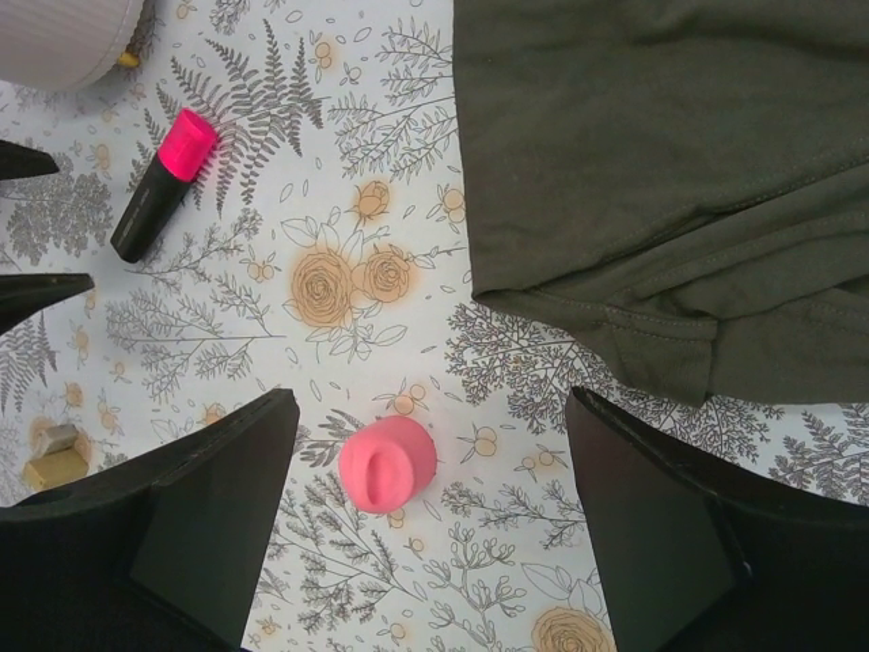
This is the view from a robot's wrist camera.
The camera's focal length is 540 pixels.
<question>What's the sideways correction so the jaws line up with the floral table cover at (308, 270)?</question>
<answer>2.7 inches to the left.</answer>
<question>What depth does the camera see the floral table cover at?</question>
<answer>It's roughly 11.6 inches from the lens.</answer>
